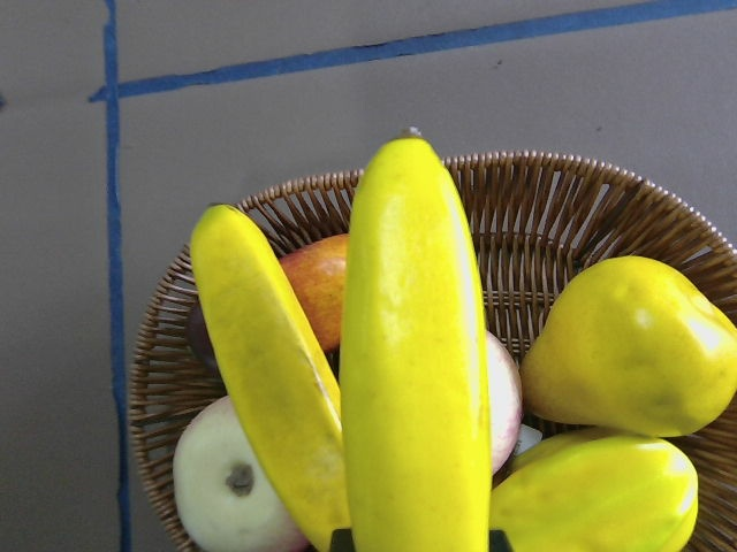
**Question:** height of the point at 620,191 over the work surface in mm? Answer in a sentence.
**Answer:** Measured up from the work surface, the point at 620,191 is at 42 millimetres.

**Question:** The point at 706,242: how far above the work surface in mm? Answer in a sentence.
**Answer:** Measured up from the work surface, the point at 706,242 is at 45 millimetres.

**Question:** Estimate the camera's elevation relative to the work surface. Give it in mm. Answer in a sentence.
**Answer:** The camera is 300 millimetres above the work surface.

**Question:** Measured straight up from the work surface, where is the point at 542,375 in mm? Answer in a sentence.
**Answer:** The point at 542,375 is 45 millimetres above the work surface.

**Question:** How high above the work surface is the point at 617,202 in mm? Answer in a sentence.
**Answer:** The point at 617,202 is 37 millimetres above the work surface.

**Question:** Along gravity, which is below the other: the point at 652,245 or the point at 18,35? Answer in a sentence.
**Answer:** Of the point at 652,245 and the point at 18,35, the point at 18,35 is lower.

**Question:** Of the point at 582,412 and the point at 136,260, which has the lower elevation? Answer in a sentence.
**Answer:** Of the point at 582,412 and the point at 136,260, the point at 136,260 is lower.

